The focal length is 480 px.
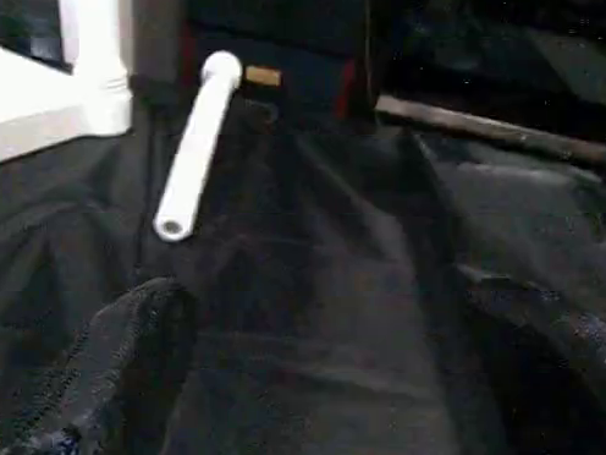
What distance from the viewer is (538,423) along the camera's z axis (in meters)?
0.079

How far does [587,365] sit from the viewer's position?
73 mm

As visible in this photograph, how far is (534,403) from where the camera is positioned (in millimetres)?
80

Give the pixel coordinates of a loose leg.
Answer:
[194,144]

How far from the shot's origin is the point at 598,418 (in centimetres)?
6.8

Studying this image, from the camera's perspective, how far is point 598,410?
0.068 metres

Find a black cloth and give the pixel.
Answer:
(307,324)
